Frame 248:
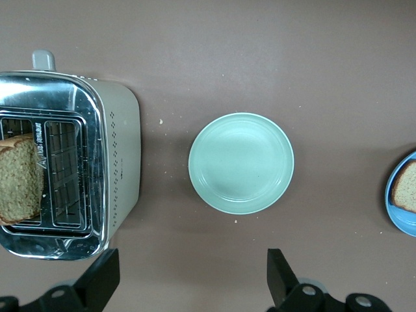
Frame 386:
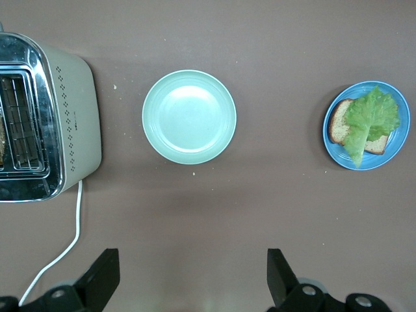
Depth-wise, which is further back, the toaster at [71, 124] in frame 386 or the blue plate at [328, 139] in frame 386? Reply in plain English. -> The blue plate lies farther out.
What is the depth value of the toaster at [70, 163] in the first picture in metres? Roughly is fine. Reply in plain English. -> 0.35 m.
